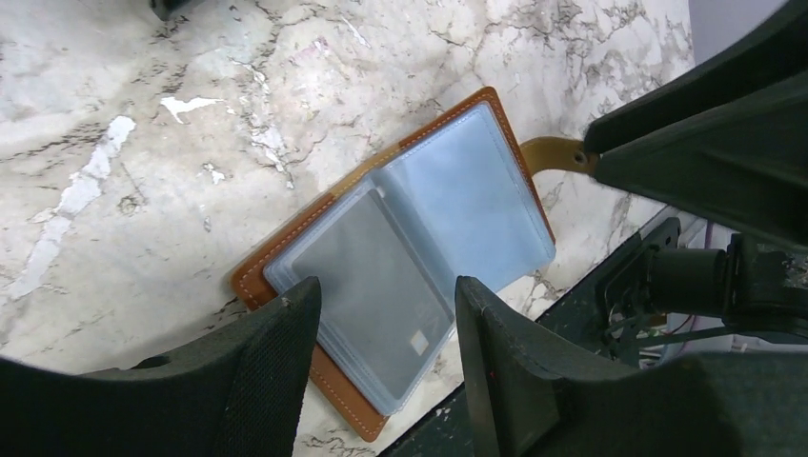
[request] Turn this picture through a half turn: is the brown card holder at pixel (253,289) then on the left or right of it?
[reply] Right
[request] Facing the lens head-on, would the brown card holder at pixel (253,289) be off to your right or left?
[reply] Right
